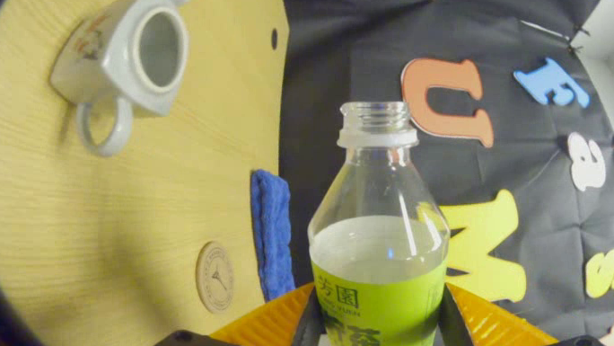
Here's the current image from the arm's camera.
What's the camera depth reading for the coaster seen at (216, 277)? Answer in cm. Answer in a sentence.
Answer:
I'd estimate 31.2 cm.
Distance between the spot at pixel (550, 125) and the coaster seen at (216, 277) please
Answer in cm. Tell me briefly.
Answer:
approx 110.6 cm
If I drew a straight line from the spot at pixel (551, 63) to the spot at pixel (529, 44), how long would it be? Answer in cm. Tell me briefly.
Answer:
Straight line: 14.7 cm.
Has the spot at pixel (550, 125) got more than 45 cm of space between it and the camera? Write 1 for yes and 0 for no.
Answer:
1
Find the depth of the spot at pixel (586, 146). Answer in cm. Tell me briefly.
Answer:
70.6 cm or so.
